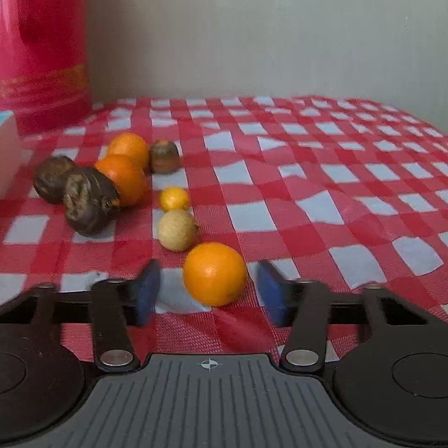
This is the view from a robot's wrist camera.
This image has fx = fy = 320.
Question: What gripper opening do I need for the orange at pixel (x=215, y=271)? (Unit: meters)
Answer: 0.03 meters or so.

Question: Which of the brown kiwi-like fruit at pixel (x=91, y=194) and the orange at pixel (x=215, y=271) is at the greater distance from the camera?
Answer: The brown kiwi-like fruit, it's more distant.

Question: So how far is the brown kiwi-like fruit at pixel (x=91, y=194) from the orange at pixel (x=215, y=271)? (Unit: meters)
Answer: I get 0.09 meters.

